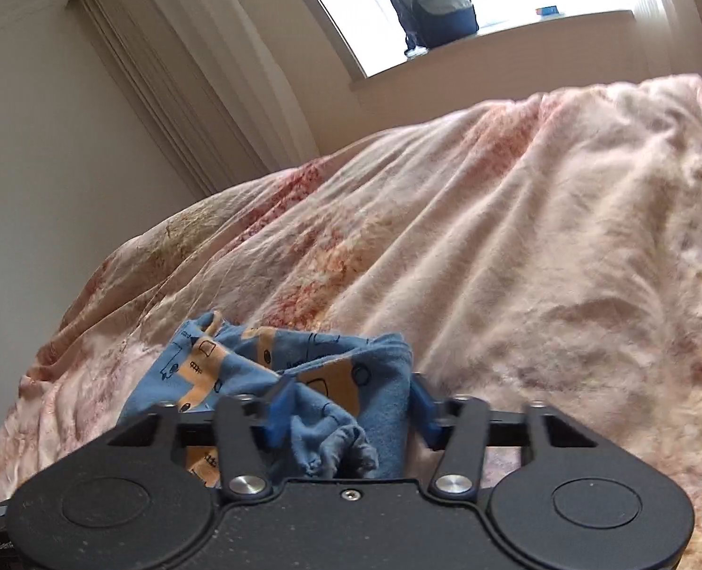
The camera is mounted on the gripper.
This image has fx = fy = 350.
Camera-to-point at [182, 199] range, in inches? A rough figure will do. 84 inches.
What depth does the camera see the point at [394, 171] at, in inches? A rough figure will do. 12 inches.
Report the depth value at the point at [61, 194]. Report lengths in inches. A rough figure will do. 57 inches.
depth check: the point at [383, 399] vs the point at [73, 367], which is farther The point at [73, 367].
Need the closer of the point at [199, 520] and the point at [483, 209] to the camera. The point at [199, 520].
Between the point at [73, 367] and the point at [182, 199], how far is it, in inches? A rough figure will do. 74 inches.
